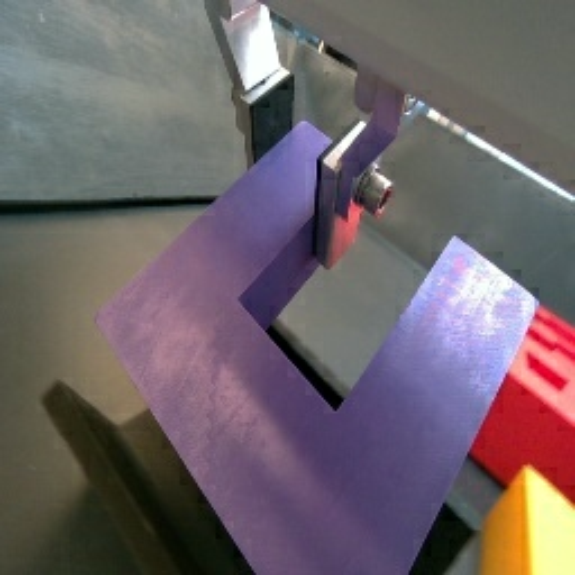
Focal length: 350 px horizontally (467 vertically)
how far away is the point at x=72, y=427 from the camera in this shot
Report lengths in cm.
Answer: 9.9
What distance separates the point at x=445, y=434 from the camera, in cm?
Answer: 12.2
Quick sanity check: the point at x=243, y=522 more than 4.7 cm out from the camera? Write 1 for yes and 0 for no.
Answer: 1
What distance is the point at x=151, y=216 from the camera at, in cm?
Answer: 29.0
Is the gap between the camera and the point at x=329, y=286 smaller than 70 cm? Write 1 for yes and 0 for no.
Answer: 1
